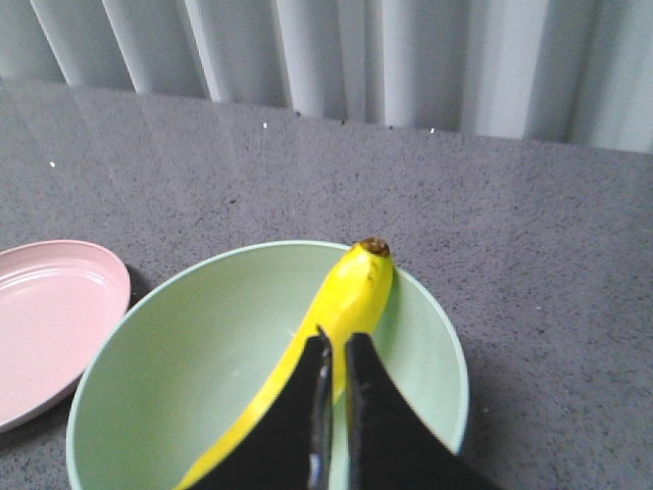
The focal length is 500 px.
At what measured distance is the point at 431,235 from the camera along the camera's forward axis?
46.0 centimetres

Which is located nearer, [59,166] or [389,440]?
[389,440]

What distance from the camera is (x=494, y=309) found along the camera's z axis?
1.269 feet

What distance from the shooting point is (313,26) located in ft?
1.95

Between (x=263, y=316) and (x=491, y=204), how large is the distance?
0.861 ft

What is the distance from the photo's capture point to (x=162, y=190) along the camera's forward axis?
563 millimetres

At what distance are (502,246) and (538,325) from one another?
88 mm

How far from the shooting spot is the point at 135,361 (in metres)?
0.29

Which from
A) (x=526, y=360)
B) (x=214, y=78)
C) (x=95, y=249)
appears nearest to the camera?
(x=526, y=360)

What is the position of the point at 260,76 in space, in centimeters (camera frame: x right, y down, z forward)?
(-9.6, -21.7, 68.6)

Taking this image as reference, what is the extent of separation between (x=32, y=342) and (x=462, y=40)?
510 millimetres

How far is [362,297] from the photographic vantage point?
282 mm

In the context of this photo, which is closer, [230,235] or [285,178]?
[230,235]

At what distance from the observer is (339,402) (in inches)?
3.68

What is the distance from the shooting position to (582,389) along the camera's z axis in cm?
32.9

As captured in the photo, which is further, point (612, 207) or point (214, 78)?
point (214, 78)

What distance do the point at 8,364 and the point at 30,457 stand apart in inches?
3.58

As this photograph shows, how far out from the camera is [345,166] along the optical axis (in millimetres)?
562

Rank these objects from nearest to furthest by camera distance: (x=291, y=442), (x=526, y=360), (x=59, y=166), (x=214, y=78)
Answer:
(x=291, y=442)
(x=526, y=360)
(x=59, y=166)
(x=214, y=78)

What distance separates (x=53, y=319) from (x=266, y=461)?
1.380 feet

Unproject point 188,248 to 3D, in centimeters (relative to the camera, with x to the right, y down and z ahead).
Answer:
(-13.6, 1.4, 48.0)

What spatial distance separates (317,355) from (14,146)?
0.74m

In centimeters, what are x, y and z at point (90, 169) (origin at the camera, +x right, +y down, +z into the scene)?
(-29.3, -7.9, 61.5)
